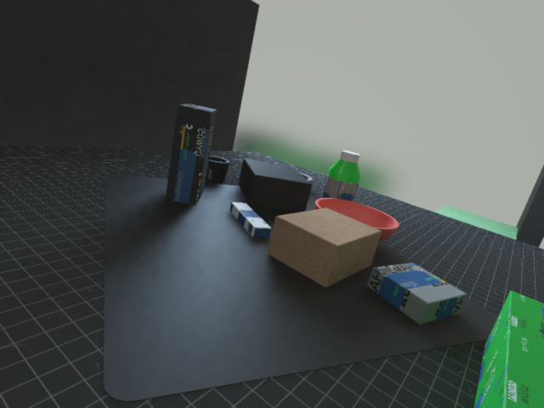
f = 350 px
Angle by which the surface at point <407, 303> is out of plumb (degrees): 0
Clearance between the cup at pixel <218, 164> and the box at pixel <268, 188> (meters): 0.024
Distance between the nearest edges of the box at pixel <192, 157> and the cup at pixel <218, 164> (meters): 0.066
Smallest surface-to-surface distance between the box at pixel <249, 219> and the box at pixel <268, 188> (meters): 0.029
